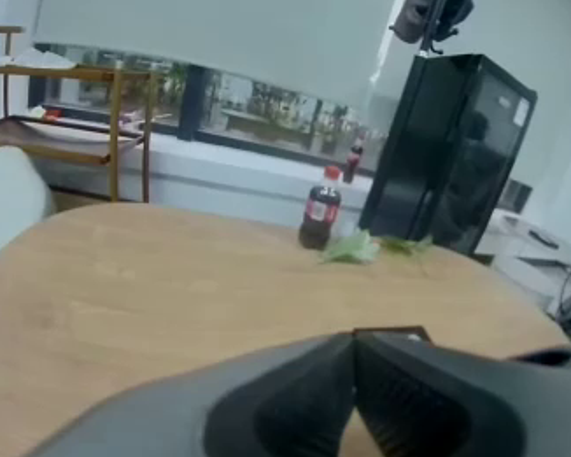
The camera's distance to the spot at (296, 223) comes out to 1.237 metres.
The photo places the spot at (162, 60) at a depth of 1.076 metres.
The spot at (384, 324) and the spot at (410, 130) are 0.857 metres apart.
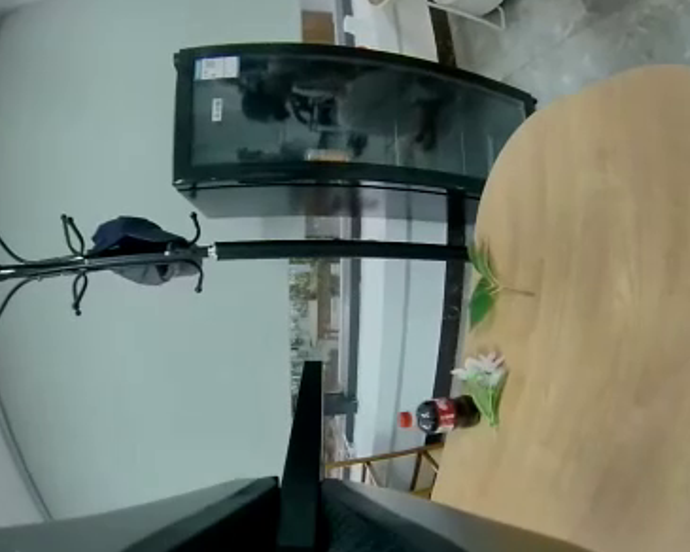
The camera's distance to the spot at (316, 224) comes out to 1.299 metres.
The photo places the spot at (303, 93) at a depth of 0.661 metres.
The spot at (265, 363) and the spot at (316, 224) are 0.674 metres apart.
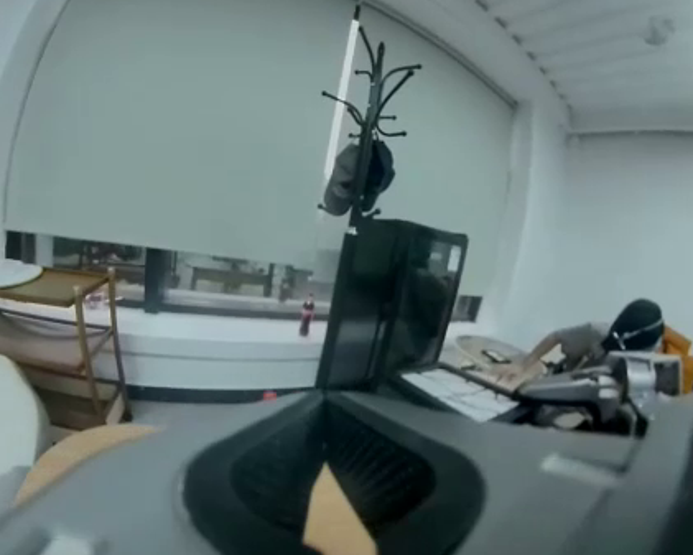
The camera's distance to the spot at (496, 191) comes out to 1.928 metres.
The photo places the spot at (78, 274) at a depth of 0.578 metres.
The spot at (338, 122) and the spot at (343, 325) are 1.061 metres apart.
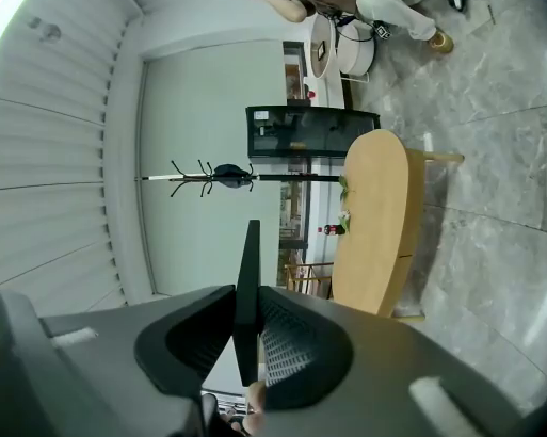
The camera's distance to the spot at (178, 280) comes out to 1.881 metres.
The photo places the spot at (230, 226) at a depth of 1.760 metres.
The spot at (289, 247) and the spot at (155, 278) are 1.925 metres apart.
